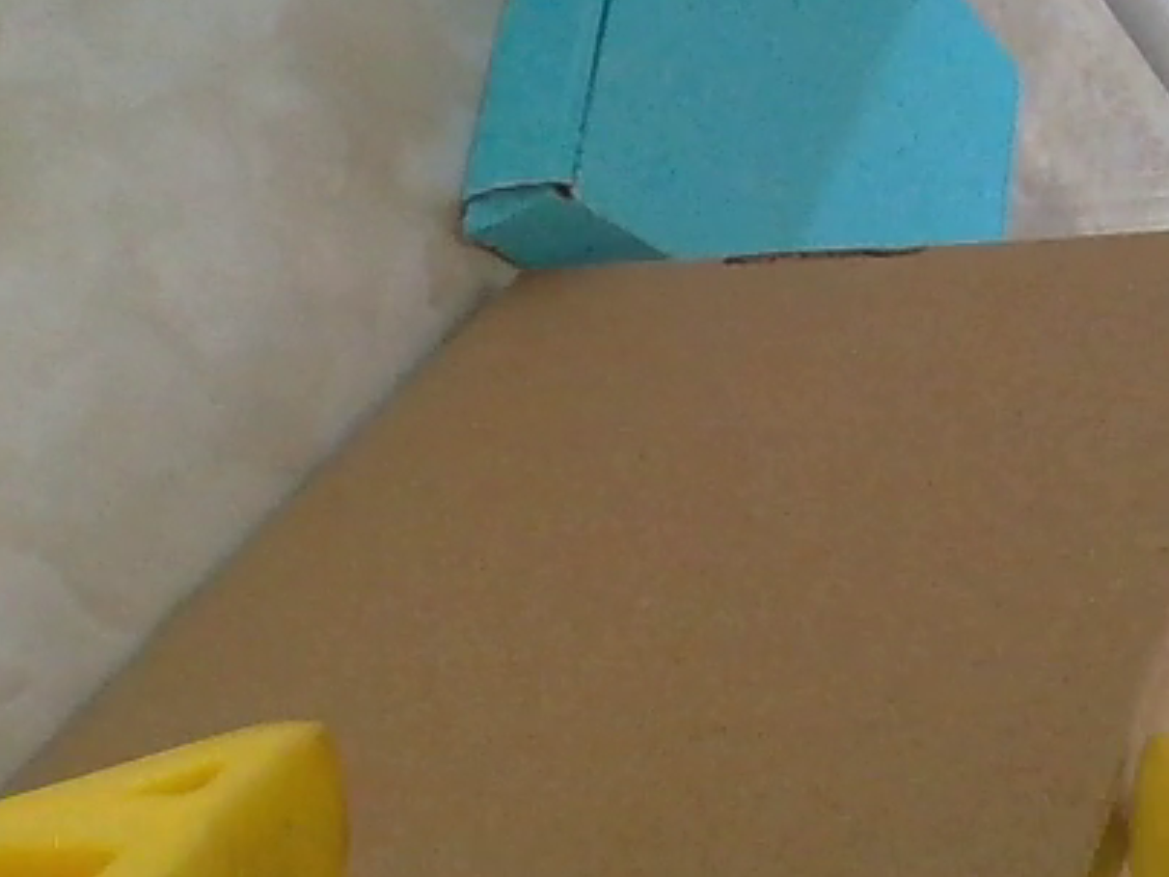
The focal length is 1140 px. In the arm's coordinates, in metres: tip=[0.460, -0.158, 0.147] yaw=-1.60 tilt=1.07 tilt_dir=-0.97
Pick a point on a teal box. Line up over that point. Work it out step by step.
Teal box: at (736, 70)
Going straight down, the gripper lands at: (15, 642)
Gap right in the picture: about 0.130 m
Gap up in the picture: about 0.117 m
Picture right, in the arm's axes = (cos(yaw), sin(yaw)) = (cos(-1.60), sin(-1.60)) = (-0.029, -1.000)
Picture up, in the arm's axes = (-sin(yaw), cos(yaw)) = (1.000, -0.029)
Move = gap right * picture right + gap up * picture up = 0.130 * (-0.029, -1.000) + 0.117 * (1.000, -0.029) = (0.113, -0.133) m
Target = tip + move = (0.460, -0.158) + (0.113, -0.133) = (0.573, -0.291) m
Length of the move = sqrt(0.113^2 + (-0.133)^2) = 0.175 m
Already lined up (within 0.02 m)? 0.175 >= 0.02, so no
